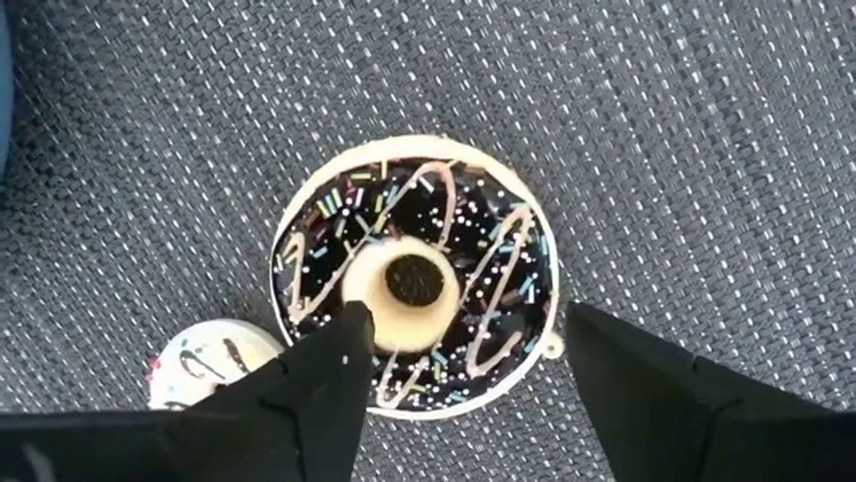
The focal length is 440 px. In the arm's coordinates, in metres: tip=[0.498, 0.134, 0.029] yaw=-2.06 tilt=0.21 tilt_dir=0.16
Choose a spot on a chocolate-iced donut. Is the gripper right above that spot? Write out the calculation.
Chocolate-iced donut: pixel (411, 289)
Going straight down, the gripper lands at: (471, 319)
Error right in the image ≈ -0.017 m
Error up in the image ≈ 0.004 m
Image right, in the arm's axes = (cos(yaw), sin(yaw)) = (cos(-2.06), sin(-2.06)) = (-0.470, -0.883)
Image up, in the arm's axes = (-sin(yaw), cos(yaw)) = (0.883, -0.470)
Move = error right × image right + error up × image up = -0.017 × (-0.470, -0.883) + 0.004 × (0.883, -0.470) = (0.012, 0.013) m
Target = tip + move = (0.498, 0.134) + (0.012, 0.013) = (0.510, 0.147) m
Length of the move = √(0.012² + 0.013²) = 0.018 m
Lined up (within 0.02 m)? 0.018 < 0.02, so yes
